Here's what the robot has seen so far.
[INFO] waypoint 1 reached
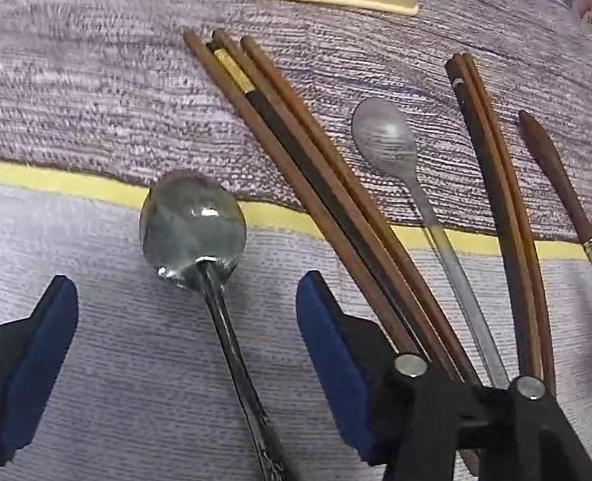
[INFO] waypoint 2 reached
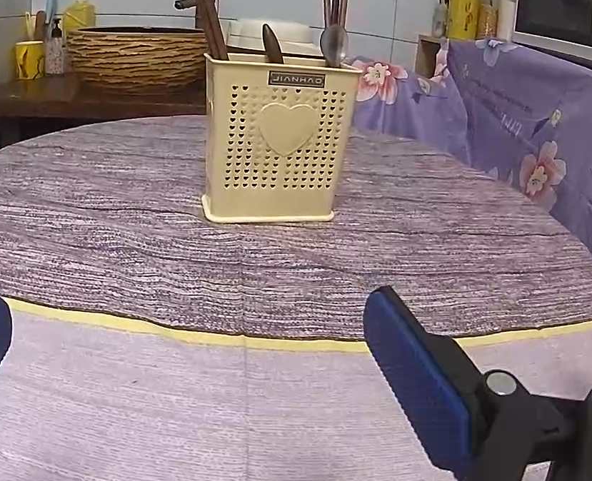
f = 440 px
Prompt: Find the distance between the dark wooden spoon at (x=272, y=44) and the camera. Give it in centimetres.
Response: The depth is 39.8 centimetres.

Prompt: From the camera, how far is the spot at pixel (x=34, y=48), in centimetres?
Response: Roughly 94.4 centimetres.

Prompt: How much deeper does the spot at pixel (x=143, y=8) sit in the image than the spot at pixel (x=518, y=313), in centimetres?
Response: Around 77.9 centimetres deeper.

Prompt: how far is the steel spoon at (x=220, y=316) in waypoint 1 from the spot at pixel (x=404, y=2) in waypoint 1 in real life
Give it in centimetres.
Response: approx 26.0 centimetres

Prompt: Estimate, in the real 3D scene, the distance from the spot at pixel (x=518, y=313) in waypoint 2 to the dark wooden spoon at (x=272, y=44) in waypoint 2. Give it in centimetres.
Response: It's about 33.9 centimetres.

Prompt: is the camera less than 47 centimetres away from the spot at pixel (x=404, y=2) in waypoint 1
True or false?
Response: true

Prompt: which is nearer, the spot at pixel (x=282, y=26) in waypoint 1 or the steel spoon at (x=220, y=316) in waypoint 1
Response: That would be the steel spoon at (x=220, y=316) in waypoint 1.

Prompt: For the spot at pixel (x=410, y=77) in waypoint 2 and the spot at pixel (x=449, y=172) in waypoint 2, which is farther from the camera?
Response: The spot at pixel (x=410, y=77) in waypoint 2, it's more distant.

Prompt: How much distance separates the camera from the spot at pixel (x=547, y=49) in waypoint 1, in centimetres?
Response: Somewhere near 34.0 centimetres.

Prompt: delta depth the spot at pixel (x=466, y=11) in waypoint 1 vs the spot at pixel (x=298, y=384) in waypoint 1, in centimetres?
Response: Around 17.6 centimetres deeper.

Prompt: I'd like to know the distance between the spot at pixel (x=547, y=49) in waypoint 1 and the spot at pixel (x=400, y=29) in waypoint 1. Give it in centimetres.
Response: Roughly 18.8 centimetres.

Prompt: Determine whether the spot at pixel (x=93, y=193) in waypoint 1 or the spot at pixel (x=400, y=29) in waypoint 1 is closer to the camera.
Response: I'd say the spot at pixel (x=93, y=193) in waypoint 1.

